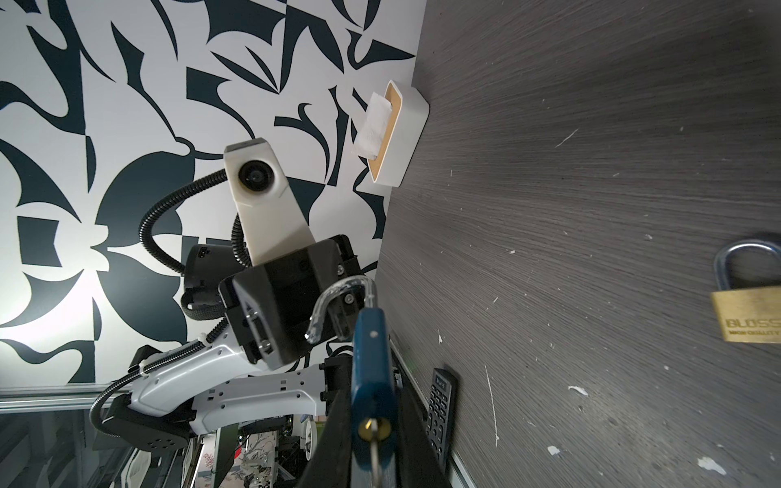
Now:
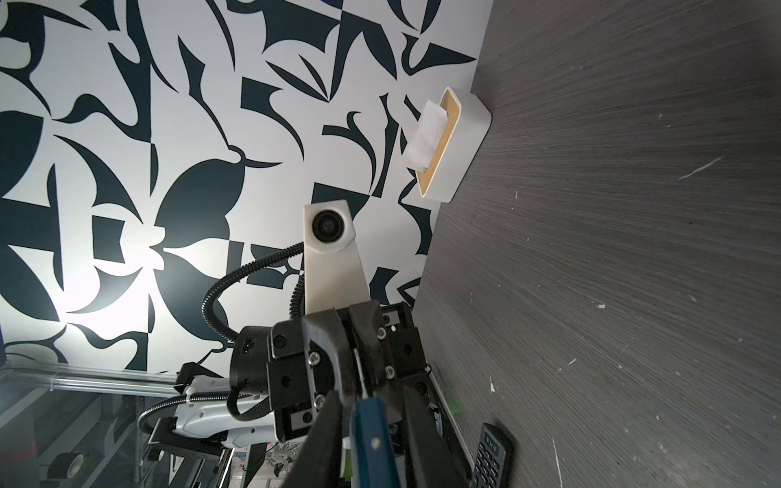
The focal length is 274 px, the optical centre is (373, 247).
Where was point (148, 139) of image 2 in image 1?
[82, 131]
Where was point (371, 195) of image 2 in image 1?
[327, 184]
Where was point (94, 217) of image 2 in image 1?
[20, 218]
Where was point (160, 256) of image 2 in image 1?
[103, 257]
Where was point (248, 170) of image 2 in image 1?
[198, 162]
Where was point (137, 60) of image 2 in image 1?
[63, 46]
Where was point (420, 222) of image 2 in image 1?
[375, 209]
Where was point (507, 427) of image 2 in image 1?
[452, 367]
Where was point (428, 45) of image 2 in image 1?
[371, 41]
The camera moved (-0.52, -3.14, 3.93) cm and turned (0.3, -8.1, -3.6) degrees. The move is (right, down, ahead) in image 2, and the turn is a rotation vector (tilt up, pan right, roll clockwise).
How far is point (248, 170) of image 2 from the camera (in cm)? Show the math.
Match in image 1: (198, 162)
Lens distortion: small
Corrected for the turn = (198, 162) rotated by (-0.3, 8.1, 3.6) degrees = (254, 161)
Disparity in y = 161 - 170 = -9 px, too small to triangulate
Depth by eye ~ 60.6 cm
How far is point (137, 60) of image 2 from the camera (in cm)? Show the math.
Match in image 1: (63, 46)
Lens distortion: small, but non-square pixels can throw off triangulation
Depth by eye ~ 52.4 cm
